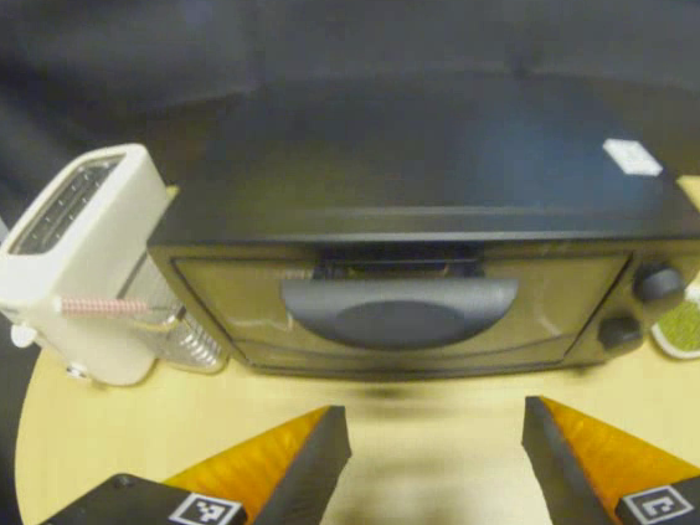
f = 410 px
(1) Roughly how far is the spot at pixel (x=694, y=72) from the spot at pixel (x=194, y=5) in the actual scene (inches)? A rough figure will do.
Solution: Roughly 18 in.
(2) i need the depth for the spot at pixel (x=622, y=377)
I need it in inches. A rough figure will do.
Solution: Roughly 7 in.
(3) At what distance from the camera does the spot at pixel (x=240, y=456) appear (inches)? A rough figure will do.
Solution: Roughly 4 in.
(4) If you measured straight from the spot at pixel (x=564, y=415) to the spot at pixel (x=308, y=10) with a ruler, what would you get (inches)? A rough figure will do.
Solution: Roughly 13 in.
